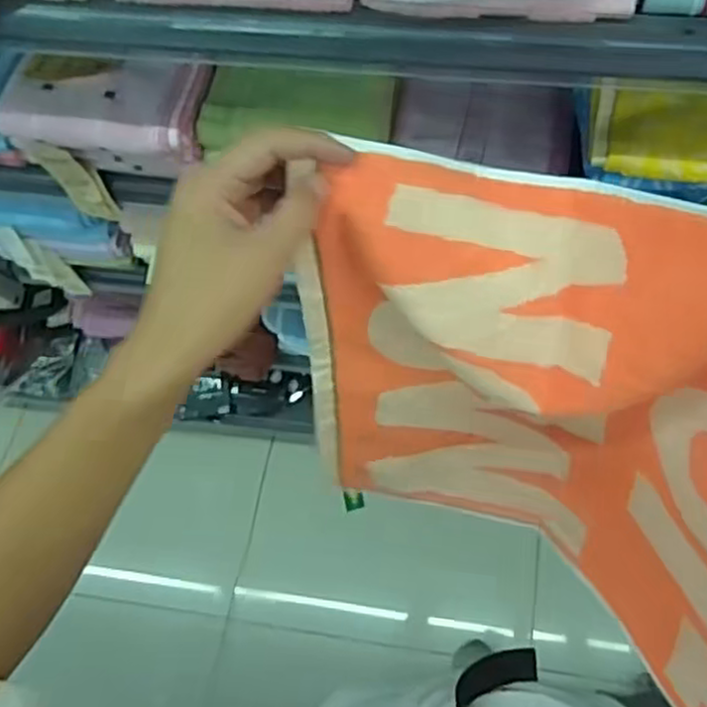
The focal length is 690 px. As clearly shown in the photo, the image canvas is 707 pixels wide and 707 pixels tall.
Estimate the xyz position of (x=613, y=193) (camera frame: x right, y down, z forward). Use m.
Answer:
(0.146, -0.091, 0.355)

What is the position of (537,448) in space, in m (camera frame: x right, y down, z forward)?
(0.145, 0.066, 0.525)

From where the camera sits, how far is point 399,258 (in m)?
0.375

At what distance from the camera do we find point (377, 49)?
614mm

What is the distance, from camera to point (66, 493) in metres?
0.373

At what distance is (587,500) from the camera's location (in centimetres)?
51.7

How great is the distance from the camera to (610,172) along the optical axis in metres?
0.583

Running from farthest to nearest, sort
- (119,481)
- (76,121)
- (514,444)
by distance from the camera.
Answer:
(76,121) > (514,444) > (119,481)

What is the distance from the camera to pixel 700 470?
15.31 inches

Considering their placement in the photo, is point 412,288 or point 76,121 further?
point 76,121

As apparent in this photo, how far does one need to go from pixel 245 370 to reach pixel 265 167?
1042mm

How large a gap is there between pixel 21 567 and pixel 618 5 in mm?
489

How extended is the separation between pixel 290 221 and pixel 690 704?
0.388 metres

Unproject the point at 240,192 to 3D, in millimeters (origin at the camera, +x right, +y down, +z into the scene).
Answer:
(-51, -81, 329)

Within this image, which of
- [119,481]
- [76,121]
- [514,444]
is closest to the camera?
[119,481]

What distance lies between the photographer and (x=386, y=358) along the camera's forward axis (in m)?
0.481

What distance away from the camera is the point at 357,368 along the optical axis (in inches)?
19.40

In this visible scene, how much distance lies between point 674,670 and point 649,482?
12.0cm

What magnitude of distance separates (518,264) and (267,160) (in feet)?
0.505

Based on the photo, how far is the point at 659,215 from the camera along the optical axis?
1.100ft

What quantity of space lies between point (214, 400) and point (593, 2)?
124.8 centimetres

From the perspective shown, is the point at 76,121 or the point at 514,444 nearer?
the point at 514,444
